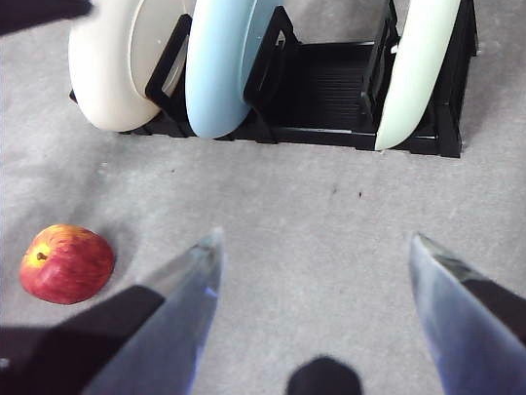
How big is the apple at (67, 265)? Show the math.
Physical size ≈ 7.5 cm
Opposite edges: (29, 246), (104, 284)
Apparent size = √((104 − 29)² + (284 − 246)²) = 84 px
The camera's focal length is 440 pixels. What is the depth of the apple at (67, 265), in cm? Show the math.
Depth = focal length × physical size / apparent size = 440 × 7.5 / 84 = 39.3 cm
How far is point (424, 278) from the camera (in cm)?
11.6
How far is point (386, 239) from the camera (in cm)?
35.5
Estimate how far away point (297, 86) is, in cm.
46.3
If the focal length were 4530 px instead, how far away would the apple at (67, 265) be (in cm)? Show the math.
Depth = focal length × physical size / apparent size = 4530 × 7.5 / 84 = 404.5 cm
